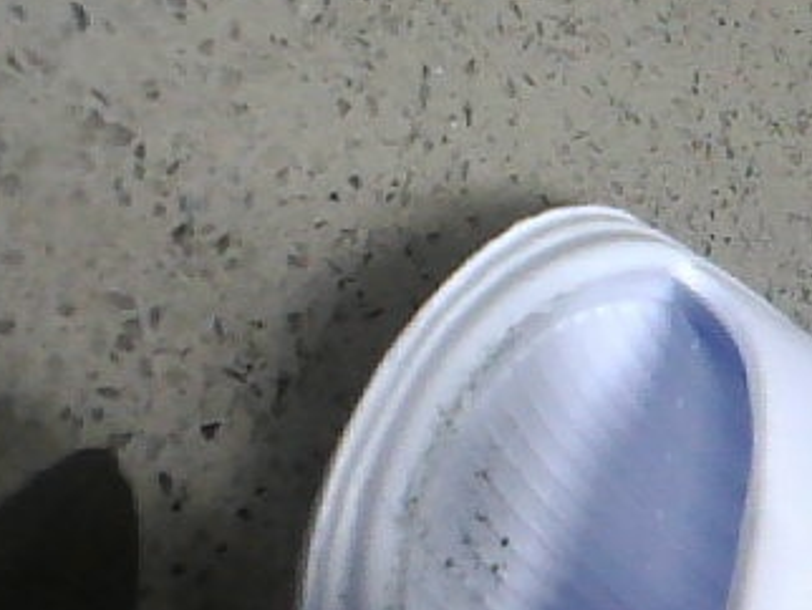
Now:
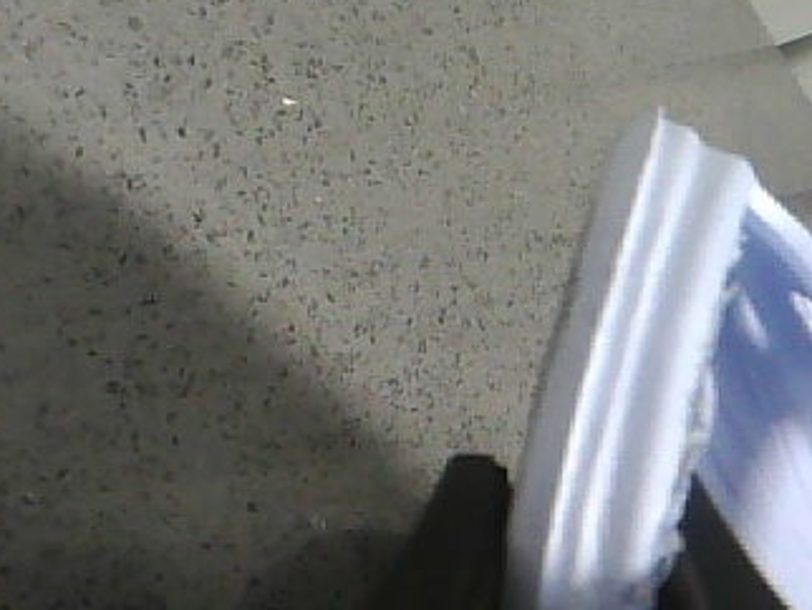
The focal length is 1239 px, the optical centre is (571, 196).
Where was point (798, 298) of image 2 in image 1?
moved
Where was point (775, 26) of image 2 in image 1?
out of view
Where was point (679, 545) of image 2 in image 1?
on the gripper
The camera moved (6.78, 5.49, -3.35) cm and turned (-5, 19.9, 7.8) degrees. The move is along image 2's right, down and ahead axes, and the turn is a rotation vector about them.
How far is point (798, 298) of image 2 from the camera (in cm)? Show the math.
Match in image 1: it moved, so can't triangulate
Estimated depth ≈ 15.9 cm
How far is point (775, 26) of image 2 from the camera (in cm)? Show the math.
Match in image 1: out of view, so can't triangulate
Estimated depth ≈ 79.8 cm
